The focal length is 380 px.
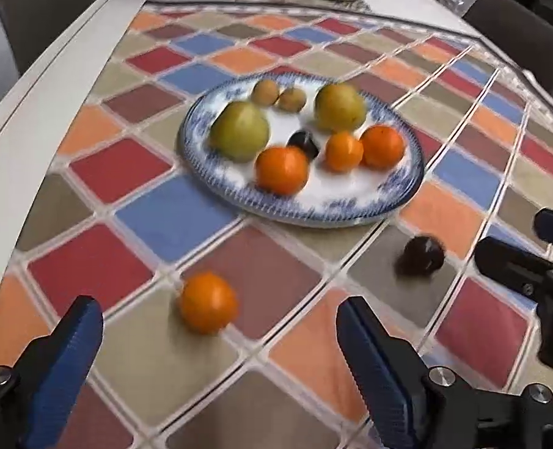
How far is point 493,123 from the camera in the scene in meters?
0.424

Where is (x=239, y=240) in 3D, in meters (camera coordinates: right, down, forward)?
(-0.025, 0.011, 0.257)

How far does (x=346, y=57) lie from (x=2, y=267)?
478 mm

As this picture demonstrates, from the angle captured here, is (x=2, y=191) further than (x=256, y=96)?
No

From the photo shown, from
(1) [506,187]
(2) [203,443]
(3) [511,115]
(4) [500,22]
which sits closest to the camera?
(2) [203,443]

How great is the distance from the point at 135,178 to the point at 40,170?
3.61 inches

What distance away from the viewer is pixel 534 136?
0.427m

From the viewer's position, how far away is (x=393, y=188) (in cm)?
29.3

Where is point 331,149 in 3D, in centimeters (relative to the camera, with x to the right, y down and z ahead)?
(4.5, -5.9, 29.8)

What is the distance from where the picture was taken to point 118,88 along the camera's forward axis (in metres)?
0.373

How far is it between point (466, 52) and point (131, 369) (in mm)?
738

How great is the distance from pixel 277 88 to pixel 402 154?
5.49 inches

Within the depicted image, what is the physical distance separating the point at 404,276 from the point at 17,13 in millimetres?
810

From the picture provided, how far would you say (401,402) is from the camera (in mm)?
74

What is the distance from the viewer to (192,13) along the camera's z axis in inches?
21.81

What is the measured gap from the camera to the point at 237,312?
0.726ft

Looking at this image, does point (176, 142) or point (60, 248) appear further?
point (176, 142)

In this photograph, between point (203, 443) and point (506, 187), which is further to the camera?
point (506, 187)

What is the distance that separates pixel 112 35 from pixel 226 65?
21.1cm

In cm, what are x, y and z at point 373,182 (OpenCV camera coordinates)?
(8.1, -3.4, 30.4)

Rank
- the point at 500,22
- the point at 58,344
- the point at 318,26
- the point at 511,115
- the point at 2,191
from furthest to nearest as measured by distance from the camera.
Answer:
the point at 500,22 → the point at 318,26 → the point at 511,115 → the point at 2,191 → the point at 58,344

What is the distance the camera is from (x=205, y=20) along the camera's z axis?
53.3cm

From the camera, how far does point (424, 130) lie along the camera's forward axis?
1.248ft
